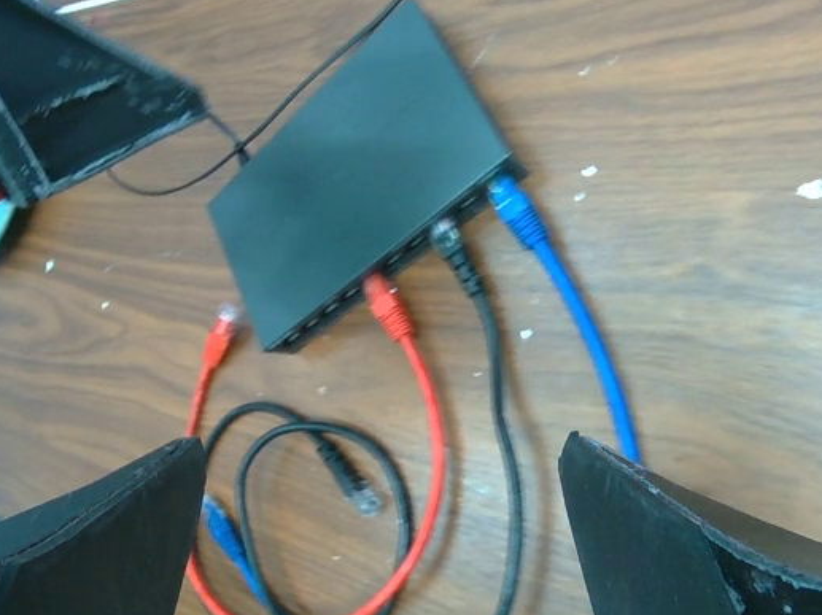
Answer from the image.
**depth from camera for the black plug at x=445, y=237
Reply in plain English.**
It's about 28.2 cm away.

**Tell me whether the black plug at x=445, y=237 is left or right of the end effector. Reply in plain English.**
Right, no doubt.

